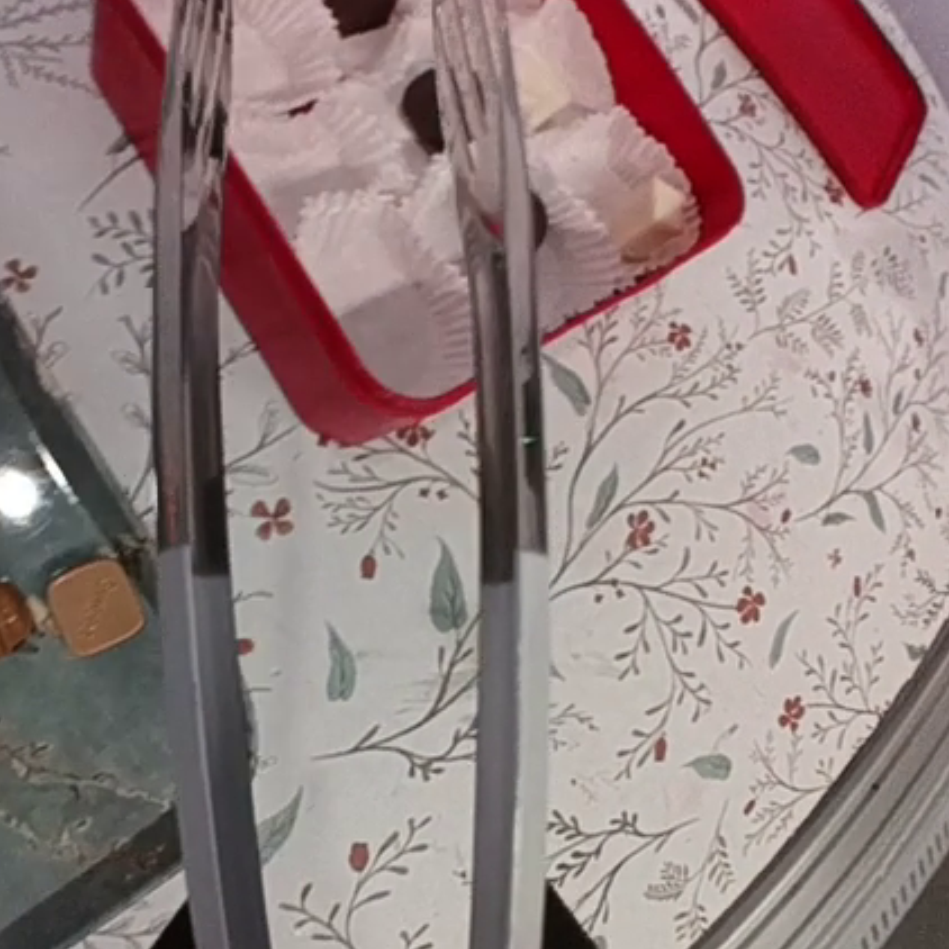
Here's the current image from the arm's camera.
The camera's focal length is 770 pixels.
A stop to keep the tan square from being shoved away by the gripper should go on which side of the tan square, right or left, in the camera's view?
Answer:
Left.
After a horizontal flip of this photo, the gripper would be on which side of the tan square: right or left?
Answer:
Left.
